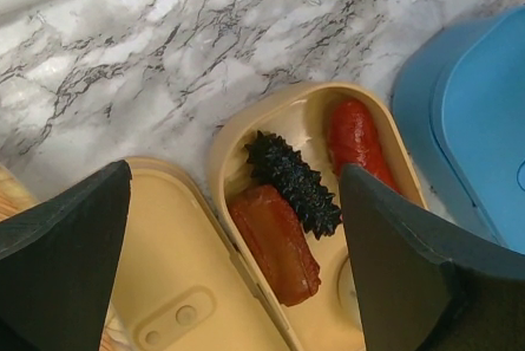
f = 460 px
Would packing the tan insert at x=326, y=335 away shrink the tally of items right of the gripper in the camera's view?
yes
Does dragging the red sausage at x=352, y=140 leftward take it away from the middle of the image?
no
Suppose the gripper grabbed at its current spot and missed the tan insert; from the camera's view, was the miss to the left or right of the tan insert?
left
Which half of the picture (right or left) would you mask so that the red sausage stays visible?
left
